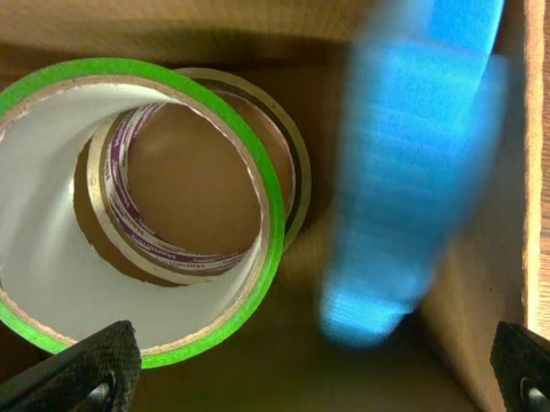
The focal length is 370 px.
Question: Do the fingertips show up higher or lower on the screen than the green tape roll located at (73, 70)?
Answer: lower

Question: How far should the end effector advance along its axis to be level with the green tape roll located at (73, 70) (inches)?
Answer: 1.3

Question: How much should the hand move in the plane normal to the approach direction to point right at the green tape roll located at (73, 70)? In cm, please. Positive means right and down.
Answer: [-6.7, -6.3]

